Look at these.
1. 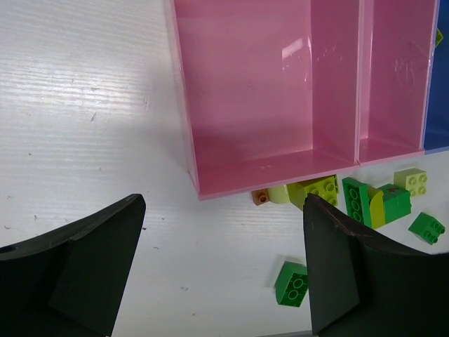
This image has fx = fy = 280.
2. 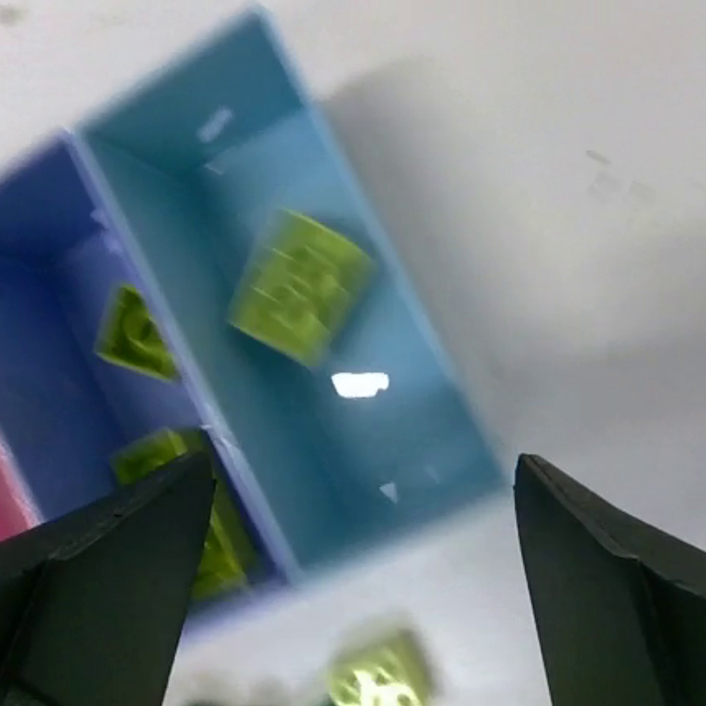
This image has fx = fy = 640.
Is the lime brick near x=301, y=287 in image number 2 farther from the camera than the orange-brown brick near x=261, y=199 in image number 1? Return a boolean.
false

